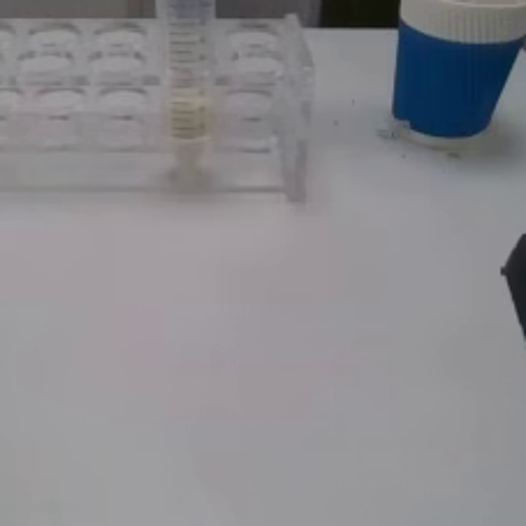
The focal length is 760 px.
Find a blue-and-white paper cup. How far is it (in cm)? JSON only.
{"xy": [439, 54], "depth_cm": 41.9}
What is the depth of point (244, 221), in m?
0.399
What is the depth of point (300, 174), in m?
0.406
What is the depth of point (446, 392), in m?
0.306
